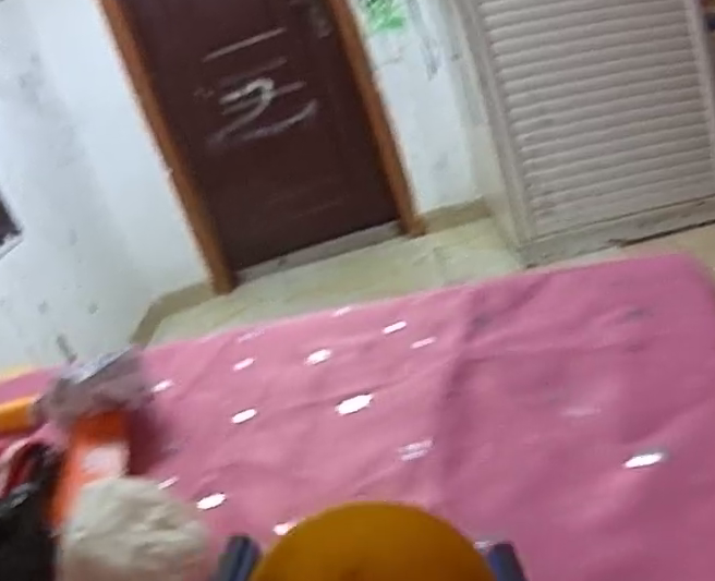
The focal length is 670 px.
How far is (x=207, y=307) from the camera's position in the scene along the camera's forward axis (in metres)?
2.742

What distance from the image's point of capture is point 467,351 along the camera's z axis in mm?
302

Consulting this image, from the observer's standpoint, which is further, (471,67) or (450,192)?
(450,192)

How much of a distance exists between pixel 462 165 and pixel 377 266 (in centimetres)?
54.9

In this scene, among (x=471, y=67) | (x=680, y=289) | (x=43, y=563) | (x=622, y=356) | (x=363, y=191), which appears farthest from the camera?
(x=363, y=191)

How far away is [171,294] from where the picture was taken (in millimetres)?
2852

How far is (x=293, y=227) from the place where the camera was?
2799mm

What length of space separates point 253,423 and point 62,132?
2.488 m

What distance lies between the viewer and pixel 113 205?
8.783 feet

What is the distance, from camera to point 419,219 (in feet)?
8.936

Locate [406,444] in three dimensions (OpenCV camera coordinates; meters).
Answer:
(0.019, 0.059, 0.255)

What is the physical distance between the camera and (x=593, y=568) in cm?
17.1

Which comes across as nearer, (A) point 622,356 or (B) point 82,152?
(A) point 622,356

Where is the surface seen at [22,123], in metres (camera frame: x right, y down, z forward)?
(-1.178, -0.634, 2.138)

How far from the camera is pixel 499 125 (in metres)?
1.983

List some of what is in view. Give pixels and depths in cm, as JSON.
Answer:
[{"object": "bed", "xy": [467, 423], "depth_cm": 25.5}, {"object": "brown door", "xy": [247, 40], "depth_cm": 251.8}]

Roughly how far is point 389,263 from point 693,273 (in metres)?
2.243

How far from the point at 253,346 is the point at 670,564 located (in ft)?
0.880
